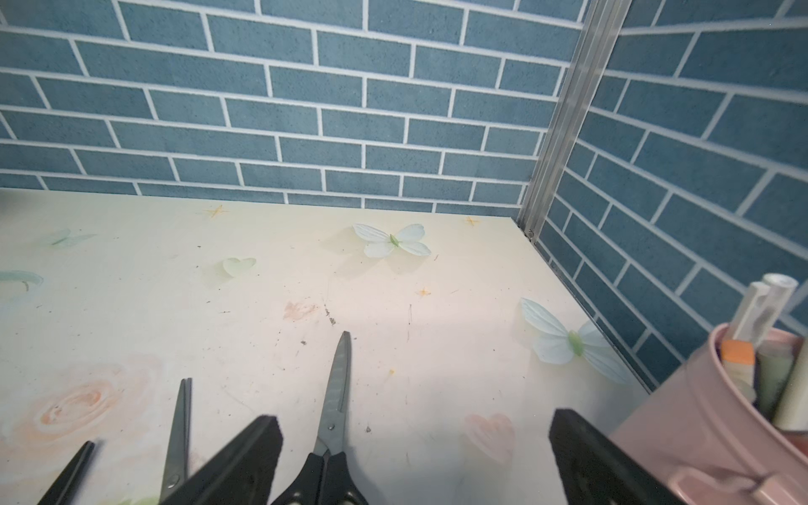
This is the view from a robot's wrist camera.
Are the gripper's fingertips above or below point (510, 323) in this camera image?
In the camera image, the gripper's fingertips are below point (510, 323).
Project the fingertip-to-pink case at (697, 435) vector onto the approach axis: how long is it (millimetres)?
Roughly 20mm ahead of the tips.
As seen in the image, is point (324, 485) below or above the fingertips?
In the image, point (324, 485) is below the fingertips.
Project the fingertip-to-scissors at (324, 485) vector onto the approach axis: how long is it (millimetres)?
Roughly 30mm ahead of the tips.
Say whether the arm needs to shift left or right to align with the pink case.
It's right for the pink case.
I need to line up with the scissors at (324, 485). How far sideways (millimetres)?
From here, 49mm to the left.
